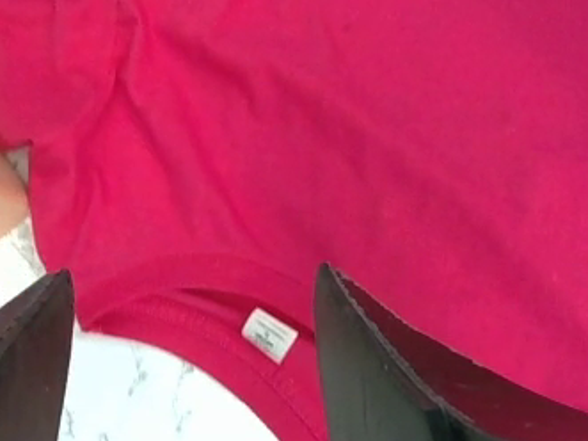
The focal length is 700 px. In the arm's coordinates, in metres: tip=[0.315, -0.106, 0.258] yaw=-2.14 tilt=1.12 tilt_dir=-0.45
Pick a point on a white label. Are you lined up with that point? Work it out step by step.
White label: pixel (265, 329)
Where the gripper would land if lowered vertically: (295, 329)
Gap right in the picture: about -0.015 m
Gap up in the picture: about 0.000 m
Picture right, in the arm's axes = (cos(yaw), sin(yaw)) = (cos(-2.14), sin(-2.14)) = (-0.539, -0.842)
Picture up, in the arm's axes = (-sin(yaw), cos(yaw)) = (0.842, -0.539)
Move = gap right * picture right + gap up * picture up = -0.015 * (-0.539, -0.842) + 0.000 * (0.842, -0.539) = (0.008, 0.013) m
New position = tip + move = (0.315, -0.106) + (0.008, 0.013) = (0.323, -0.093) m
Length of the move = sqrt(0.008^2 + 0.013^2) = 0.015 m
Lined up (within 0.02 m)? 0.015 < 0.02, so yes
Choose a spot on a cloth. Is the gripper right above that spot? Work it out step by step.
Cloth: pixel (414, 31)
Where the gripper would land if lowered vertically: (295, 329)
Gap right in the picture: about 0.072 m
Gap up in the picture: about 0.168 m
Picture right, in the arm's axes = (cos(yaw), sin(yaw)) = (cos(-2.14), sin(-2.14)) = (-0.539, -0.842)
Picture up, in the arm's axes = (-sin(yaw), cos(yaw)) = (0.842, -0.539)
Move = gap right * picture right + gap up * picture up = 0.072 * (-0.539, -0.842) + 0.168 * (0.842, -0.539) = (0.103, -0.151) m
New position = tip + move = (0.315, -0.106) + (0.103, -0.151) = (0.418, -0.257) m
Length of the move = sqrt(0.103^2 + (-0.151)^2) = 0.183 m
Lined up (within 0.02 m)? 0.183 >= 0.02, so no
